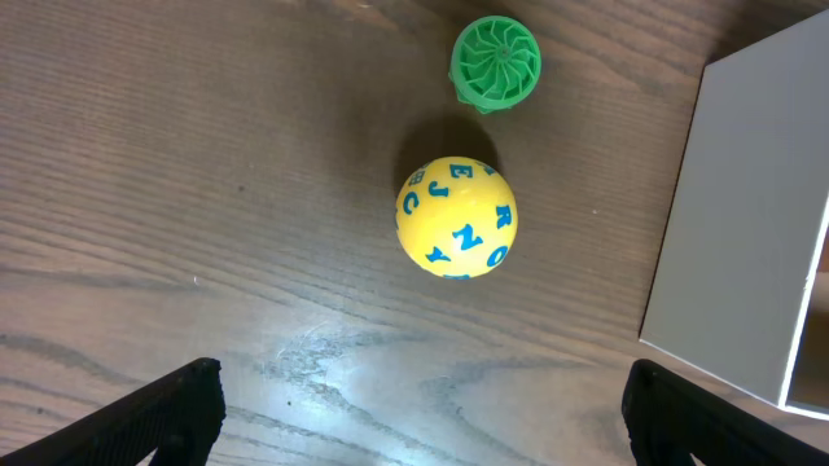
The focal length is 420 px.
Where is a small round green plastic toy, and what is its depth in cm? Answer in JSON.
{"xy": [496, 53], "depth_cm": 23.6}
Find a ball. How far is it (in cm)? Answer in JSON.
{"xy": [456, 215], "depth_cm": 20.0}
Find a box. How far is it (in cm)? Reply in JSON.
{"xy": [738, 315], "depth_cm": 20.3}
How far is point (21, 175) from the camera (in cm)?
24.3
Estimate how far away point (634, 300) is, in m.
0.28
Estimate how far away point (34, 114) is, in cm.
24.2
